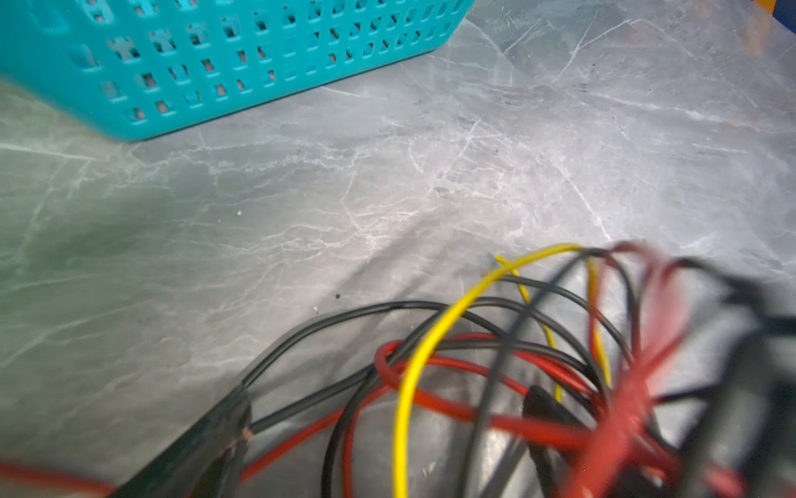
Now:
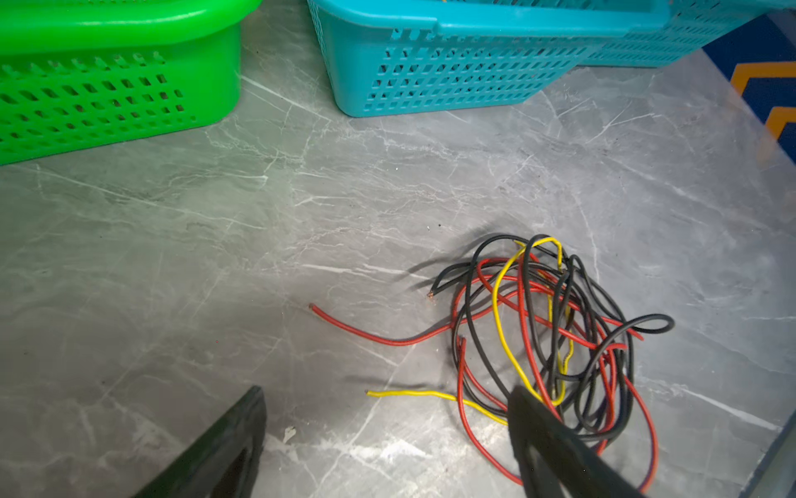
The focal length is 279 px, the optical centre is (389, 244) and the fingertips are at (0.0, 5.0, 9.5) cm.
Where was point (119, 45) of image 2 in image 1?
out of view
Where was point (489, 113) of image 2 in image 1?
[397, 72]
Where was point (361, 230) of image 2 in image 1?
[168, 367]
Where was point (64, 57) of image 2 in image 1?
out of view
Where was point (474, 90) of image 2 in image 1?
[353, 44]
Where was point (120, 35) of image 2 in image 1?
out of view
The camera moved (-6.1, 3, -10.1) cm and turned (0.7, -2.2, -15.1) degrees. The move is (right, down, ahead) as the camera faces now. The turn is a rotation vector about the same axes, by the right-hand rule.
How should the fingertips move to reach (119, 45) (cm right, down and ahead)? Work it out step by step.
In image 1: out of view, so can't triangulate
Depth by eye ≈ 10.4 cm
Right of the camera ≈ -10.1 cm
Down from the camera ≈ -7.0 cm
Offset = (right, down, depth) - fingertips = (-10.1, -7.0, 10.4) - (0.0, 5.0, 9.5) = (-10.1, -12.0, 0.9) cm
If I closed now, would that point be between the fingertips? no
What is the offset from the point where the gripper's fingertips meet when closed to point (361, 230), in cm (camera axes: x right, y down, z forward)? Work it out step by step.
In image 1: (168, 367)
Lens distortion: small
With the camera's turn undone = (168, 367) rotated by (-0.7, 2.2, 15.1) degrees = (160, 308)
Parallax in x = 160 - 361 = -201 px
Pixels from centre = 160 - 389 = -229 px
Depth = (focal length * move right - pixels from centre * move ahead) / parallax = (279 * (-6.1) - (-229) * (-10.1)) / (-201) = (-1701.9 - 2312.9) / (-201) = -4014.8 / (-201) = 20.0 cm
Right of the camera = (x - centre x) * depth / focal length = (361 - 389) * 20.0 / 279 = -2.0 cm
Down from the camera = (y - centre y) * depth / focal length = (230 - 244) * 20.0 / 279 = -1.0 cm
Offset = (right, down, depth) - fingertips = (-2.0, -1.0, 20.0) - (0.0, 5.0, 9.5) = (-2.0, -6.0, 10.5) cm
If I closed now, would that point be between the fingertips? no
